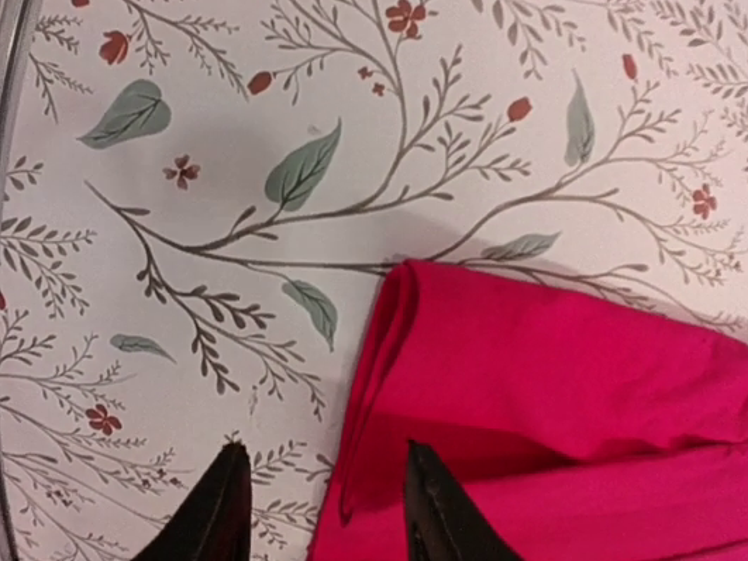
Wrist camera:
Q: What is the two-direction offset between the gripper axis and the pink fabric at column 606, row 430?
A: Shift 11.0 cm right and 5.4 cm down.
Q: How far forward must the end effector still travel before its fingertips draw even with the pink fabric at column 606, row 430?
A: 4.2 cm.
